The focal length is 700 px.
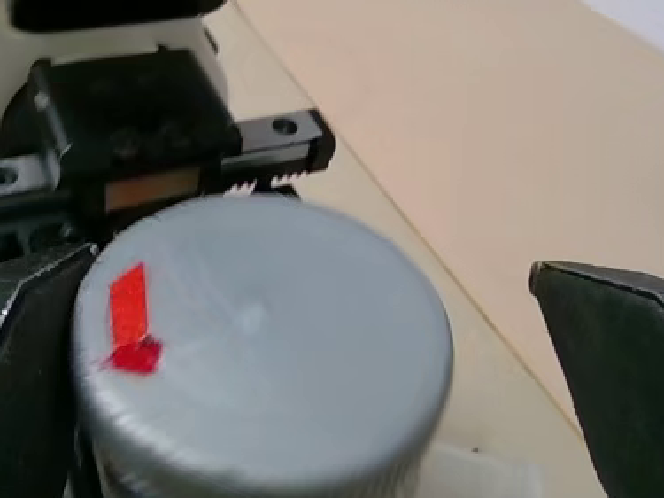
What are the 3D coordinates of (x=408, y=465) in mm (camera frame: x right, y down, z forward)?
(9, 24, 82)

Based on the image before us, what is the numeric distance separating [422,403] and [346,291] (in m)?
0.018

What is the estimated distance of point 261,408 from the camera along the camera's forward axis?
0.258ft

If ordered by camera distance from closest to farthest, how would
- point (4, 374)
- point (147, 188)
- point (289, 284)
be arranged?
point (4, 374)
point (289, 284)
point (147, 188)

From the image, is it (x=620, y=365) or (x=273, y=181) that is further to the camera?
(x=273, y=181)

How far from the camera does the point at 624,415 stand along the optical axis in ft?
0.278

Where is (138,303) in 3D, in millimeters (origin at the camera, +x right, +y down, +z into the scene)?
(-24, 7, 87)

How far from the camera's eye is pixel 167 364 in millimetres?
81

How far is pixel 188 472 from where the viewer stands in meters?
0.073

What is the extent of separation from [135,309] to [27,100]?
76 mm

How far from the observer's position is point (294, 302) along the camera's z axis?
90mm

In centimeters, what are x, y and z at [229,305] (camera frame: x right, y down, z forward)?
(-1.3, 0.7, 8.8)

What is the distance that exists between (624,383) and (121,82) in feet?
0.341

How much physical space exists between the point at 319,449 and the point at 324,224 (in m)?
0.036

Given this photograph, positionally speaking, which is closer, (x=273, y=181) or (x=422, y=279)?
(x=422, y=279)

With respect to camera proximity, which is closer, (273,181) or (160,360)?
(160,360)

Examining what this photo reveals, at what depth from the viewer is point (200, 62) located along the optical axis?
0.492 feet

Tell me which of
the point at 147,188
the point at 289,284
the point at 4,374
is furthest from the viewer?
the point at 147,188

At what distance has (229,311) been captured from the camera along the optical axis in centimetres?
8.7

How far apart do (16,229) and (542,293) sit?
0.092m

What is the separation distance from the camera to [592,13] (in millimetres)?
792

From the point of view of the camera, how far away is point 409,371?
87 mm

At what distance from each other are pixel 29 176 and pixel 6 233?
0.011 meters
